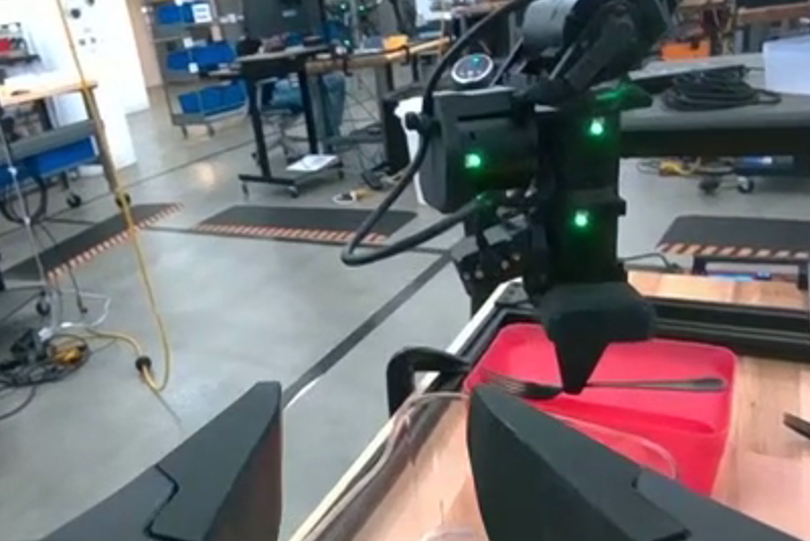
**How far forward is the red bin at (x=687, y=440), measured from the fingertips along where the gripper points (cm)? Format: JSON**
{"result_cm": 27.7}

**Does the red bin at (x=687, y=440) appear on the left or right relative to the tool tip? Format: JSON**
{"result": "right"}

